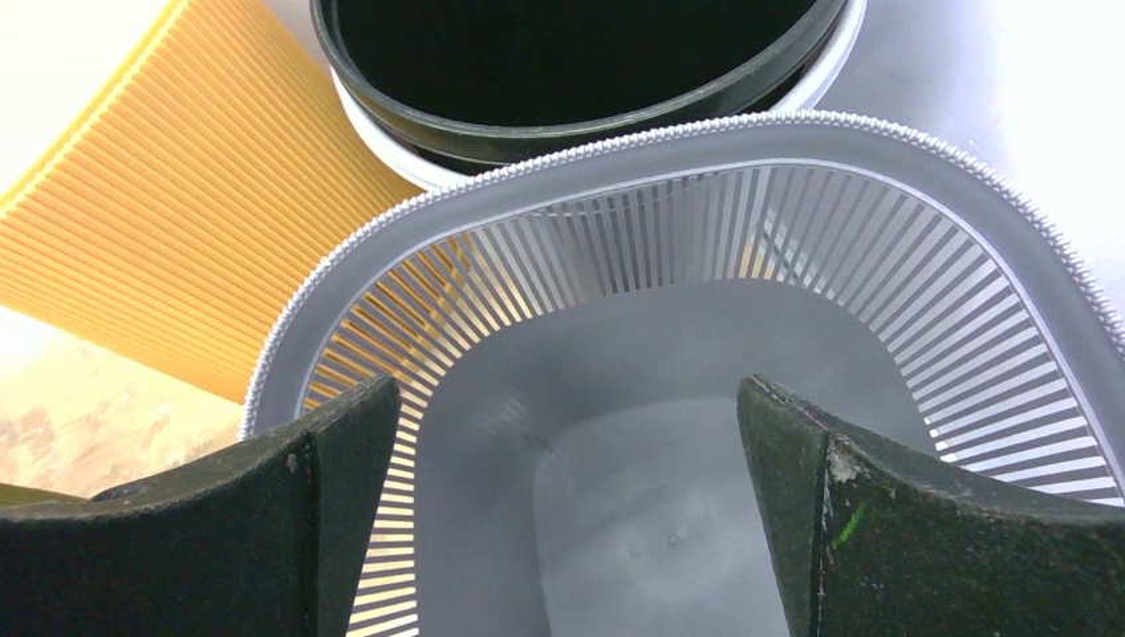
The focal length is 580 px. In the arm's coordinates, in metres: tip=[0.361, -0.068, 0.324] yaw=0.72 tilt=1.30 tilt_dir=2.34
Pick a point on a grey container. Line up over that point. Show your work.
Grey container: at (803, 248)
Where the gripper would land: (647, 504)
Offset right in the picture ≈ 0.082 m
Offset up in the picture ≈ 0.073 m
Picture right, in the arm's axes = (cos(yaw), sin(yaw)) = (cos(0.72), sin(0.72)) = (0.752, 0.659)
Picture up, in the arm's axes = (-sin(yaw), cos(yaw)) = (-0.659, 0.752)
Move = offset right × picture right + offset up × picture up = 0.082 × (0.752, 0.659) + 0.073 × (-0.659, 0.752) = (0.014, 0.109) m
New position = tip + move = (0.361, -0.068) + (0.014, 0.109) = (0.375, 0.041) m
Length of the move = √(0.014² + 0.109²) = 0.110 m
Lined up before moving (within 0.02 m)? 0.110 ≥ 0.02, so no
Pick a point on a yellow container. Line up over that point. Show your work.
Yellow container: at (193, 173)
Where the gripper would land: (647, 504)
Offset right in the picture ≈ -0.193 m
Offset up in the picture ≈ 0.131 m
Picture right, in the arm's axes = (cos(yaw), sin(yaw)) = (cos(0.72), sin(0.72)) = (0.752, 0.659)
Picture up, in the arm's axes = (-sin(yaw), cos(yaw)) = (-0.659, 0.752)
Move = offset right × picture right + offset up × picture up = -0.193 × (0.752, 0.659) + 0.131 × (-0.659, 0.752) = (-0.231, -0.029) m
New position = tip + move = (0.361, -0.068) + (-0.231, -0.029) = (0.130, -0.097) m
Length of the move = √((-0.231)² + (-0.029)²) = 0.233 m
Lined up before moving (within 0.02 m)? 0.233 ≥ 0.02, so no
